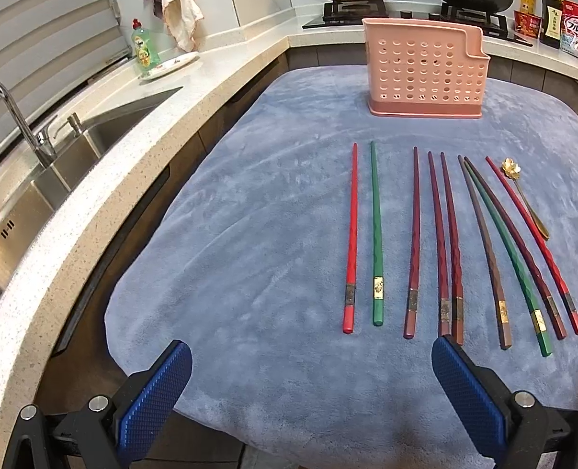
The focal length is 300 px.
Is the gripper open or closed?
The gripper is open, with its two fingers spread wide apart.

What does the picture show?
A gripper faces a blue-grey surface in a kitchen, with red, green and dark chopsticks, a small gold spoon and a pink perforated basket on it, beside a counter with a sink.

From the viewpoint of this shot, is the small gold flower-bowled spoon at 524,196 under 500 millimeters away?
yes

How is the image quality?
The image is evenly lit and mostly sharp.

